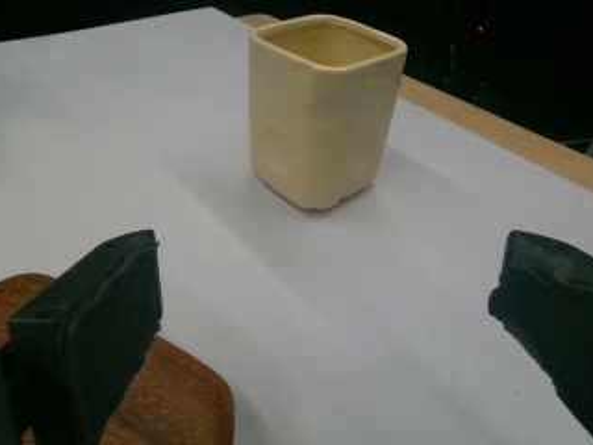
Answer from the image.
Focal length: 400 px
Q: Please identify which of point x=284, y=208 and point x=540, y=114 is nearest the camera.
1. point x=284, y=208
2. point x=540, y=114
A: 1
Q: For the log: distance between point x=479, y=80 and point x=358, y=191?
1. 1228 mm
2. 1857 mm
A: 2
Q: Estimate the camera's range to point x=299, y=421.
1. 345 mm
2. 56 mm
3. 188 mm
4. 103 mm
A: 3
Q: nearer the camera? point x=325, y=266 or point x=358, y=191
1. point x=358, y=191
2. point x=325, y=266
A: 2
Q: Could you figure out which of point x=479, y=80 and point x=180, y=82 is farther away?
1. point x=180, y=82
2. point x=479, y=80
A: 2
Q: How long would a straight line from point x=284, y=208 to point x=325, y=266 be?
1. 61 mm
2. 105 mm
3. 182 mm
A: 1
Q: how far apart point x=540, y=114 and point x=299, y=421
1. 3419 mm
2. 1748 mm
A: 2
